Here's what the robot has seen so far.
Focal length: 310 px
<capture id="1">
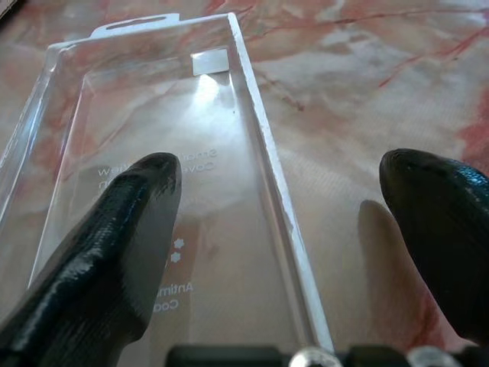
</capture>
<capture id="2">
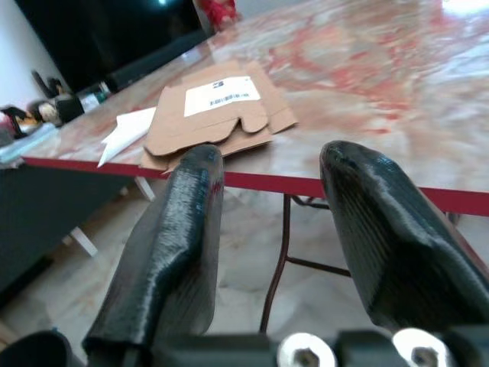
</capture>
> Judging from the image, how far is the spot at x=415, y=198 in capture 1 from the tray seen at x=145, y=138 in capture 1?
11.1 centimetres.
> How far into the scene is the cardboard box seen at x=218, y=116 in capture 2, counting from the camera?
33.5 centimetres.
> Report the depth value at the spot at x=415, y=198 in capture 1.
8.2 centimetres.
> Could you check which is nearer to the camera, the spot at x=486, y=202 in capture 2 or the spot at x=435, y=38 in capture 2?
The spot at x=486, y=202 in capture 2.
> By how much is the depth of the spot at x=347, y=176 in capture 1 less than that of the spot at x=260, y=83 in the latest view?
28.6 centimetres.
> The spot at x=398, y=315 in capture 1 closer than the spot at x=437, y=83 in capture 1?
Yes.
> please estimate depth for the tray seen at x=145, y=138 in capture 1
14.2 centimetres.
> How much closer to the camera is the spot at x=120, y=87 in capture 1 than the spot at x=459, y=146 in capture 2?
3.5 centimetres.
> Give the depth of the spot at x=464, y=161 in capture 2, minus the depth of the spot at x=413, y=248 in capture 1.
10.3 centimetres.
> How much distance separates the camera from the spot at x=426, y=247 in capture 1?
8.0 centimetres.
